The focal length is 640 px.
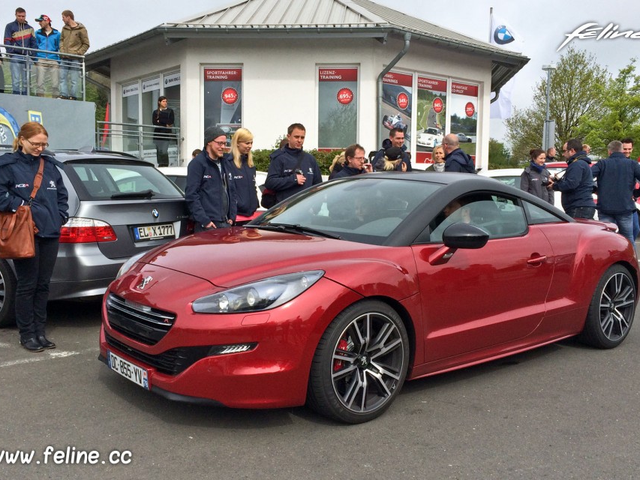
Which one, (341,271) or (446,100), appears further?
(446,100)

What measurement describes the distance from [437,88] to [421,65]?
934 mm

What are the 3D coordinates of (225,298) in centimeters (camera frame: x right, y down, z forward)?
(-47, 30, 322)

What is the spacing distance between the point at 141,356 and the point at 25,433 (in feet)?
2.26

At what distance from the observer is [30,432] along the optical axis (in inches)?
132

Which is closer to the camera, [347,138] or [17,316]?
[17,316]

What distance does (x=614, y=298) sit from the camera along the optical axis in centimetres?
510

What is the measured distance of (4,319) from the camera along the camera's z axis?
214 inches

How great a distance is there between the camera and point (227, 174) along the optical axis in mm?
6293

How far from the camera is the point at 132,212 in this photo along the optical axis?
18.3 ft

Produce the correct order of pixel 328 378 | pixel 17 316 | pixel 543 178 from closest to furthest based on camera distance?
pixel 328 378
pixel 17 316
pixel 543 178

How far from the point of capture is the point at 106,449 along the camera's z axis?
317cm

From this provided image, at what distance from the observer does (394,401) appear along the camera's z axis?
389 centimetres

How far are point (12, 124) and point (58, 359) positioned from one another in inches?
363

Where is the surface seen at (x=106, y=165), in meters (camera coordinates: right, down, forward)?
(-1.96, -0.68, 5.88)

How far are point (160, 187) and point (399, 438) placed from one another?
3798 mm

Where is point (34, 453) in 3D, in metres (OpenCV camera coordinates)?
(-1.39, 1.04, 3.12)

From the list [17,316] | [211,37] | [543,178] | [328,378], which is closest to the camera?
[328,378]

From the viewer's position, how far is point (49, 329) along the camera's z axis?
5.58 m

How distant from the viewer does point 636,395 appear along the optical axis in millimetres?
4046

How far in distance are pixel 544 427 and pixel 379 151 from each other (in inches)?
198

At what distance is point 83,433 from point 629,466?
2731 millimetres

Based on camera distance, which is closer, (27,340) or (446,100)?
(27,340)
